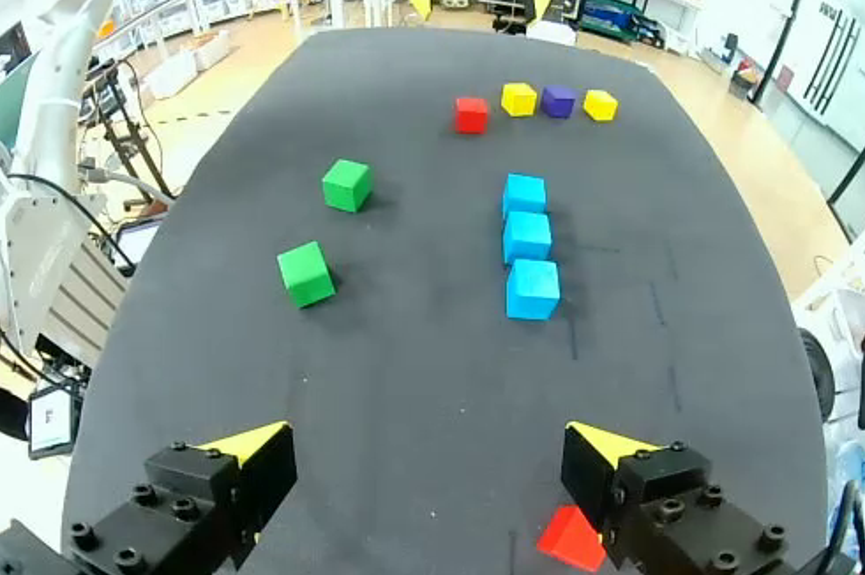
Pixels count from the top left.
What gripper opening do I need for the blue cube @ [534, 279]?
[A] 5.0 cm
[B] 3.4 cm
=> [B]
